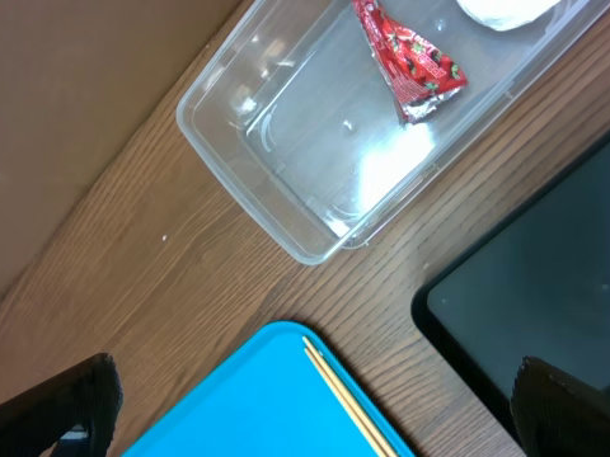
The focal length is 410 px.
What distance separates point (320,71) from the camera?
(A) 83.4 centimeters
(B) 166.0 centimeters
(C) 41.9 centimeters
(C) 41.9 centimeters
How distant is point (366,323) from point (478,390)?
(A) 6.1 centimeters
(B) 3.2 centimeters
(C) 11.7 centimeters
(C) 11.7 centimeters
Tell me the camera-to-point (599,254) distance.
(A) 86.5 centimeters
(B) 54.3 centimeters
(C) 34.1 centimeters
(C) 34.1 centimeters
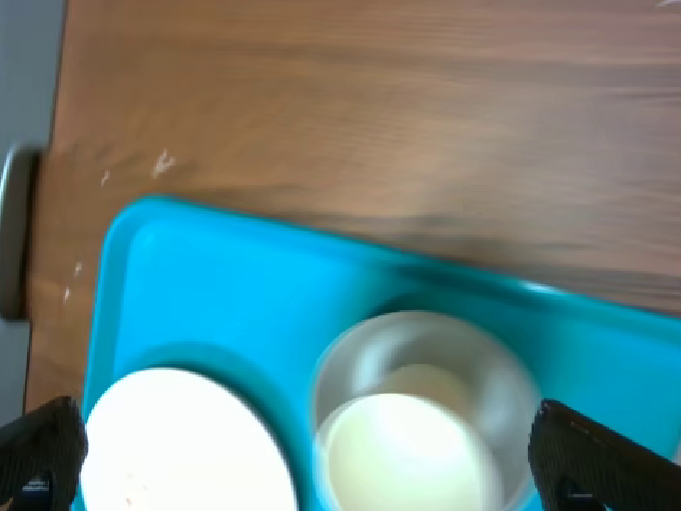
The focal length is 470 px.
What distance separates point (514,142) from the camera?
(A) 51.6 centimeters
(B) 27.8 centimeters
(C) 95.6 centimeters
(B) 27.8 centimeters
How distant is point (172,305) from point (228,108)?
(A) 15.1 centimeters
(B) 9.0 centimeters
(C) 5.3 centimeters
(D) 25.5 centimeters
(A) 15.1 centimeters
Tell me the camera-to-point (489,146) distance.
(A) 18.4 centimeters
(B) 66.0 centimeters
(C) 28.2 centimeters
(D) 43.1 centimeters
(C) 28.2 centimeters
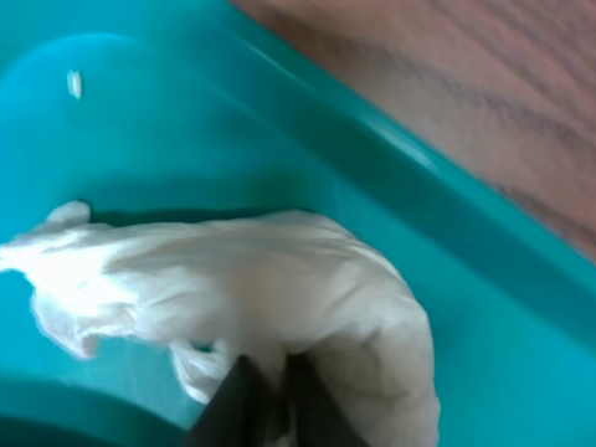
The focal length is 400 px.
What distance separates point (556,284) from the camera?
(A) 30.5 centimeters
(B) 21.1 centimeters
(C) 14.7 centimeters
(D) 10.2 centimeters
(D) 10.2 centimeters
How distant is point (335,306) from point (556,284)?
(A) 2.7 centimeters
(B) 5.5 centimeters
(B) 5.5 centimeters
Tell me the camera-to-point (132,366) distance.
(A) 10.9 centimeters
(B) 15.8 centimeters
(A) 10.9 centimeters
